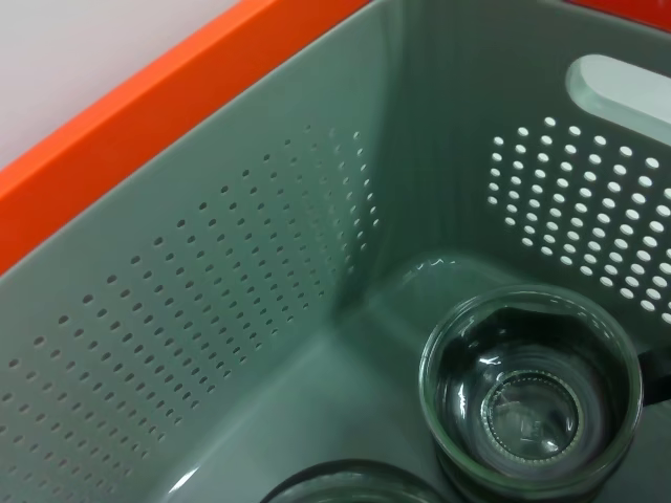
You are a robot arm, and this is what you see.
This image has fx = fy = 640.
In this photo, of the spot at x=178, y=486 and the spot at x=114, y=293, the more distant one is the spot at x=178, y=486.
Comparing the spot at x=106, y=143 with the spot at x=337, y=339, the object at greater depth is the spot at x=337, y=339.
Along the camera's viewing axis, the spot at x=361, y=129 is 26.2 cm out.
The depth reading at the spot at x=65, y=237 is 19.4 cm.
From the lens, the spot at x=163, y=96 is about 19.1 cm away.
